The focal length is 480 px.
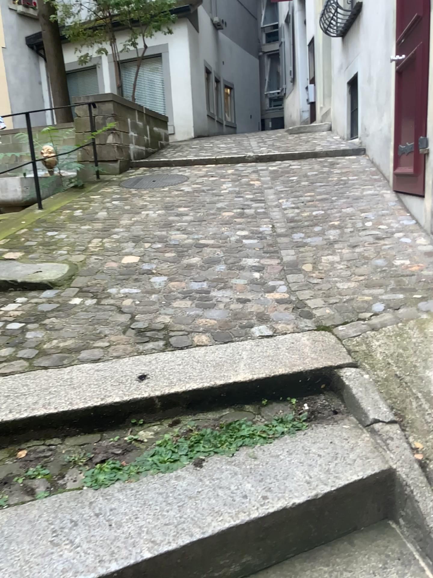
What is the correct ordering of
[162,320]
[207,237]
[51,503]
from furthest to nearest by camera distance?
[207,237] > [162,320] > [51,503]

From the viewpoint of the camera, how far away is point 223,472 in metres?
1.35

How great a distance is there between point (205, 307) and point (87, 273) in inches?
34.6

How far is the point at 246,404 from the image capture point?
1.71m

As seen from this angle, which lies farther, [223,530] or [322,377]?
[322,377]

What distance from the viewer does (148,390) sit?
1.65 meters

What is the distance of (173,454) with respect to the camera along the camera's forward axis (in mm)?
1436

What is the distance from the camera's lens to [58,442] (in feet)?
4.98

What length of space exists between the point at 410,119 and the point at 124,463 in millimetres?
3060

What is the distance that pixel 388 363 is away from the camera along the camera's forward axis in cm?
178

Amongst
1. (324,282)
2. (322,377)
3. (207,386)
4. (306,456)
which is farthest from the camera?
(324,282)

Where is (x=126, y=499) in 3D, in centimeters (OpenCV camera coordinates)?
(-23, 57, 125)

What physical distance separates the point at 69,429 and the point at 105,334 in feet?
1.82

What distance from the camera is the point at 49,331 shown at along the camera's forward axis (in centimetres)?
211

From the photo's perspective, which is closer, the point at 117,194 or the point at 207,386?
the point at 207,386

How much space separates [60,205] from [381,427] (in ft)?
11.6

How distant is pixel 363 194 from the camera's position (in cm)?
385

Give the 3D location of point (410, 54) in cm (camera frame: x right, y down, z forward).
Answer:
(130, -153, 320)

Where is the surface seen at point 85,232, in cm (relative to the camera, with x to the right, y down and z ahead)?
(-95, -36, 349)

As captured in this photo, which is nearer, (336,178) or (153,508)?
(153,508)

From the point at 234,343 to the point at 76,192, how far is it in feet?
10.9

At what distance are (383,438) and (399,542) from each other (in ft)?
0.91

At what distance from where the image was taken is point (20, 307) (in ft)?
7.92
